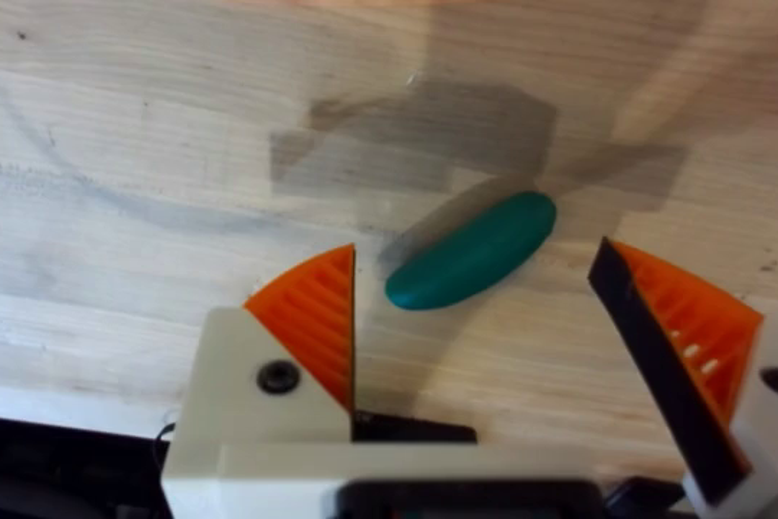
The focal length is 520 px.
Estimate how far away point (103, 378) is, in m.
0.341
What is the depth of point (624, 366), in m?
0.306
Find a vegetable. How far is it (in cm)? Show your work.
Pixel: (474, 251)
Edges: (400, 306), (554, 205)
Apparent size = √((554 − 400)² + (306 − 205)²) = 184 px
Actual size ≈ 8.6 cm
Distance = focal length × actual size / apparent size = 520 × 8.6 / 184 = 24.3 cm
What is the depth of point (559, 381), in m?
0.317
